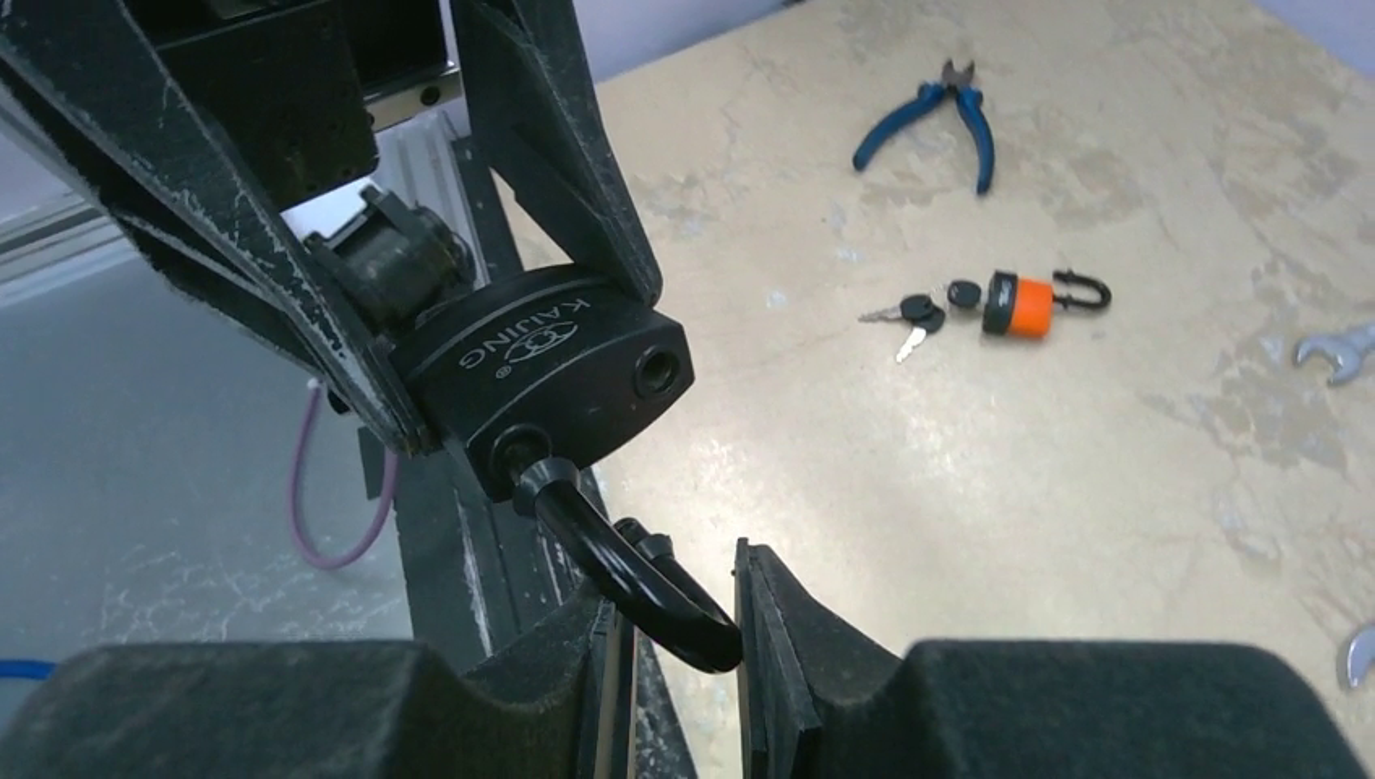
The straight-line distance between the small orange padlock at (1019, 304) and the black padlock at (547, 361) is 44.0 centimeters.
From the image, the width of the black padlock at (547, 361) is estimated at 5.0 centimeters.
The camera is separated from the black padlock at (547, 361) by 14.2 centimeters.
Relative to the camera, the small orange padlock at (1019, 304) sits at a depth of 49.5 centimeters.
